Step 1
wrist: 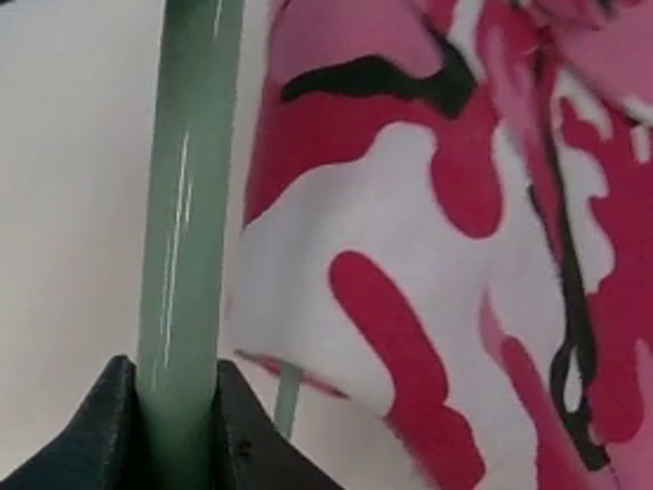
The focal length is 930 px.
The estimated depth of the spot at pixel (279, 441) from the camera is 11.0 centimeters.
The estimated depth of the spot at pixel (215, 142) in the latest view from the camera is 12.1 centimeters.
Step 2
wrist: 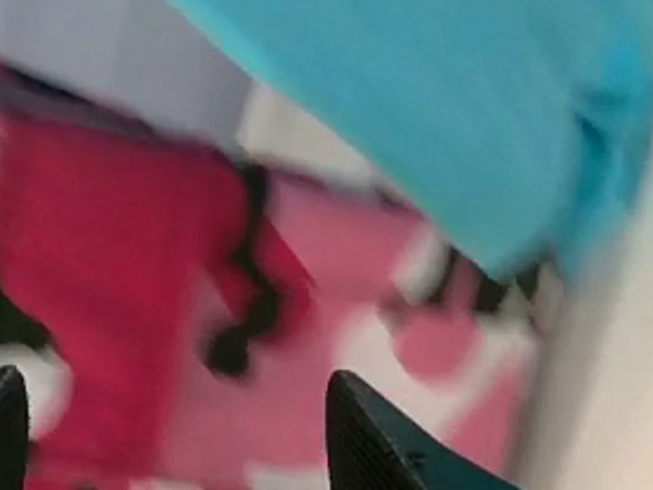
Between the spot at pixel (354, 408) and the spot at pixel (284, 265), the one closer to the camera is the spot at pixel (354, 408).
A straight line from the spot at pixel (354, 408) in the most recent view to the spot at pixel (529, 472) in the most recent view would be 26.9 centimeters long.
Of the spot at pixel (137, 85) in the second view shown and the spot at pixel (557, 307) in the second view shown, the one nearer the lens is the spot at pixel (557, 307) in the second view shown.
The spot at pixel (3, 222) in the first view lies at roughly 43.4 centimeters from the camera.
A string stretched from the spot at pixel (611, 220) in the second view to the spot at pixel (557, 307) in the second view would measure 4.1 centimeters.
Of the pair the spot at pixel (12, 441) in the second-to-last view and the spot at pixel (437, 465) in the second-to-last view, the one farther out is the spot at pixel (12, 441) in the second-to-last view.
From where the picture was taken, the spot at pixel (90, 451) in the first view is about 10.2 centimeters away.
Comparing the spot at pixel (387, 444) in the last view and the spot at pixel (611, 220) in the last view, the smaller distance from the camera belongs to the spot at pixel (387, 444) in the last view.
